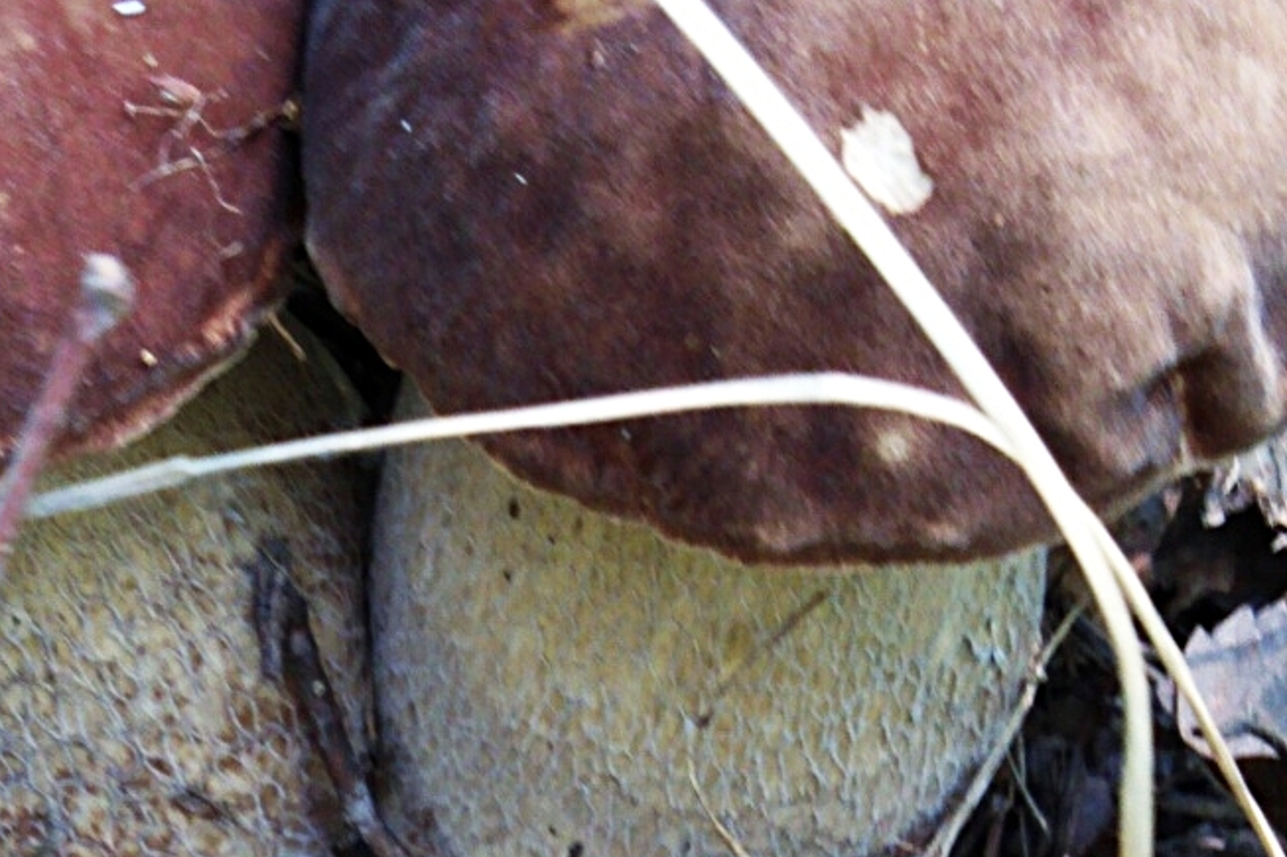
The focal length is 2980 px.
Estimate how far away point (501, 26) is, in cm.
22.5
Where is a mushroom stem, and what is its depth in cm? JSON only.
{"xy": [659, 745], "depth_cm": 26.4}
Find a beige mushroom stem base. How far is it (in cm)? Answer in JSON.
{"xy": [54, 729], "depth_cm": 27.0}
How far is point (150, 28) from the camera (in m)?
0.235
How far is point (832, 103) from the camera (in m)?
0.212
